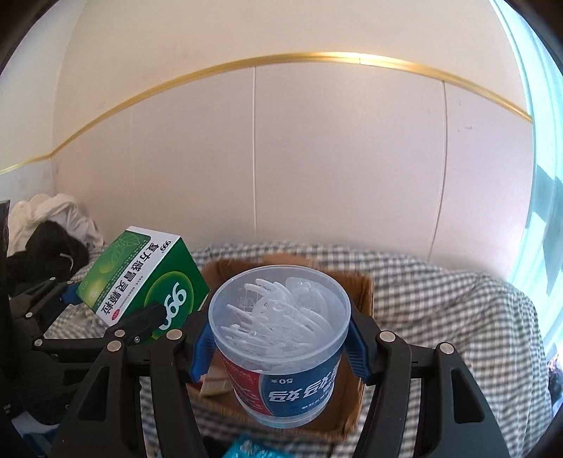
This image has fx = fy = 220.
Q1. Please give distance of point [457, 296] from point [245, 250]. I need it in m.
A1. Approx. 0.437 m

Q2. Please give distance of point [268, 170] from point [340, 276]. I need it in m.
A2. Approx. 0.249 m

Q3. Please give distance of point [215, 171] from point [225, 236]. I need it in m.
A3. Approx. 0.152 m

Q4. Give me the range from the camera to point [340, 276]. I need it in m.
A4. Approx. 0.299 m

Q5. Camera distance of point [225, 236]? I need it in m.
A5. Approx. 0.500 m

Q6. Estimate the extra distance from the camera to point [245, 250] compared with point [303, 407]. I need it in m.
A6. Approx. 0.349 m

